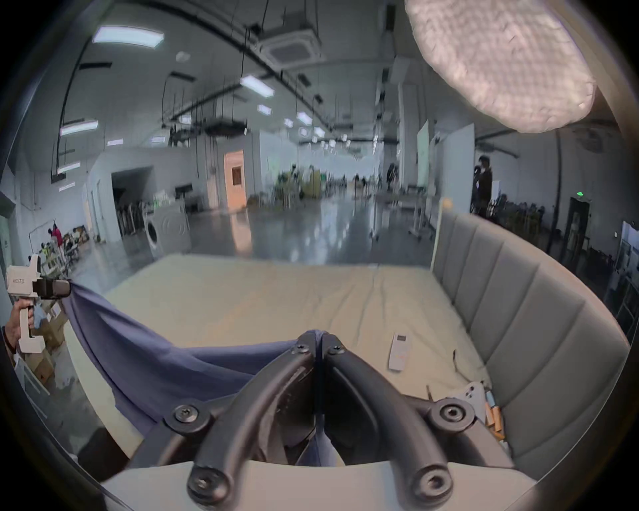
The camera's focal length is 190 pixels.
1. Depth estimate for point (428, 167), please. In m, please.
2.986 metres
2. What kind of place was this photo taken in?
It was taken in a large, open indoor workspace with a shiny grey floor and ceiling lights.
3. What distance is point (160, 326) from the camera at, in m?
0.569 metres
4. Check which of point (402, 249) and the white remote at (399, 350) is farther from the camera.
point (402, 249)
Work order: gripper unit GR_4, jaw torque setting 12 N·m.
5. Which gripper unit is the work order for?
The work order is for gripper unit GR_4.
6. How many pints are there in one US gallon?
Eight pints
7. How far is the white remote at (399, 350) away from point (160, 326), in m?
0.915 metres
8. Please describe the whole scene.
A dark gripper is in front of a bed with a cream cover and a padded grey headboard, and a blue cloth is stretched across to a hand-held device on the left. A small white remote lies on the bed. Behind it is a big open room with a washing machine, tables and a few people.
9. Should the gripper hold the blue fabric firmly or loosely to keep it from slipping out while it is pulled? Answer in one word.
Firmly
